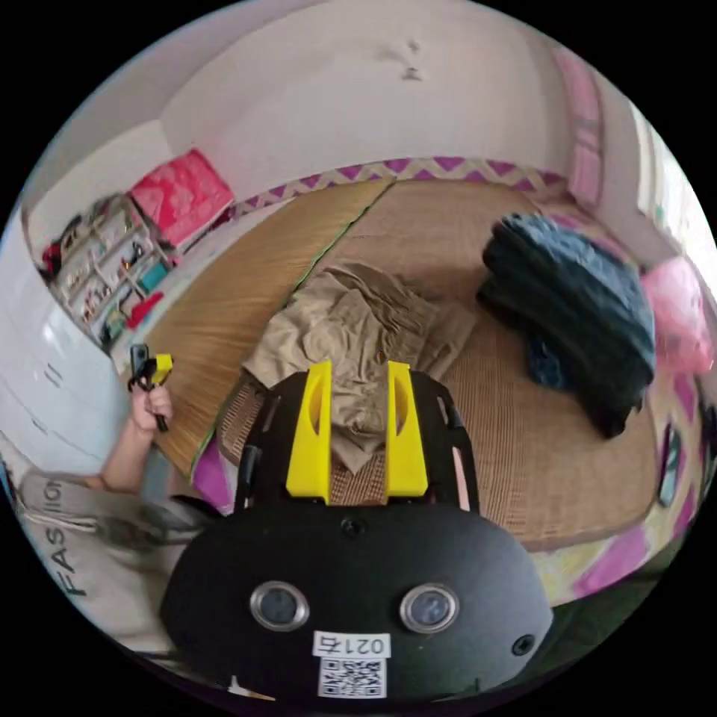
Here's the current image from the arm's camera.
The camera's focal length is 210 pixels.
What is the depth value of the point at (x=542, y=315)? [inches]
13.8
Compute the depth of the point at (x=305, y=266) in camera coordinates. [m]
0.833
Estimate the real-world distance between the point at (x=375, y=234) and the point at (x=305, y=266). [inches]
14.2
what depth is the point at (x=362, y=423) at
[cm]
41.8
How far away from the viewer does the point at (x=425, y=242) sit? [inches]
30.2
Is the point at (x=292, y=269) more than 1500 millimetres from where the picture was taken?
No.
